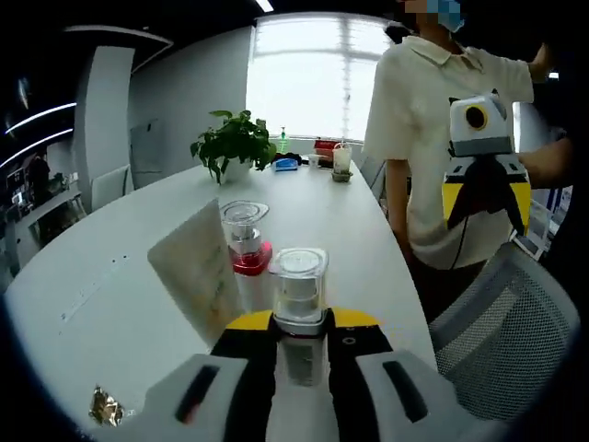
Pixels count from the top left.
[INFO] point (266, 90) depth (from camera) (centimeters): 198.8
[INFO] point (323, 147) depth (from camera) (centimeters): 126.7
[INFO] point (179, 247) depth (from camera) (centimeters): 7.1
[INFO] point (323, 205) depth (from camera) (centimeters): 61.5
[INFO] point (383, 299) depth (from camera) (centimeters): 26.8
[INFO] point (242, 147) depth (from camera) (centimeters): 72.8
